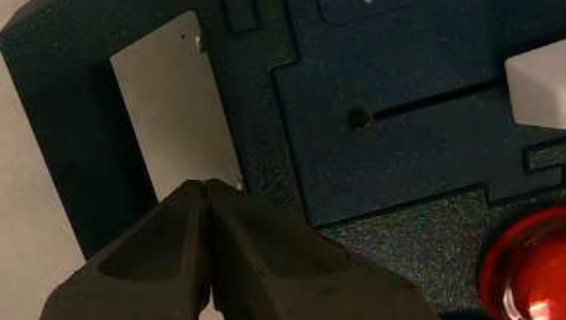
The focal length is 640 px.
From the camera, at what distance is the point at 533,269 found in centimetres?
14.2

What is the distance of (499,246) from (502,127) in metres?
0.028

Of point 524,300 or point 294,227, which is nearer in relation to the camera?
point 294,227

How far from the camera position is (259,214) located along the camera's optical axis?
117 mm

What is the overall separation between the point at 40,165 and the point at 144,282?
0.140 metres

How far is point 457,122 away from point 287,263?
51mm

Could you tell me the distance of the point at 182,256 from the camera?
3.84 inches

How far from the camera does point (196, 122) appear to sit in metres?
0.213

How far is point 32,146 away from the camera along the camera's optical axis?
8.15 inches

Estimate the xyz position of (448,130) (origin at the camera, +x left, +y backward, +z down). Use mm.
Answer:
(-31, -130, -6)

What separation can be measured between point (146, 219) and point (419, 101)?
0.055 meters

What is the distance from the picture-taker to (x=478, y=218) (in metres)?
0.141

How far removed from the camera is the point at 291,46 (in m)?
0.114

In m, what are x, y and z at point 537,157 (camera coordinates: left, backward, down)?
(-0.049, -0.137, -0.001)

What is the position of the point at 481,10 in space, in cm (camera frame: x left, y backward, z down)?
(-3.5, -11.9, -2.7)

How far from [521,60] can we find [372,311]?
6.0 cm

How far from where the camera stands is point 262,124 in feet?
0.394

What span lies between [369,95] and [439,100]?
0.014 meters

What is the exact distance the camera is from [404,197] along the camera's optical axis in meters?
0.135

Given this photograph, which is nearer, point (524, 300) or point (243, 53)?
point (243, 53)

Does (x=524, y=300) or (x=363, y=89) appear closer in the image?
(x=363, y=89)
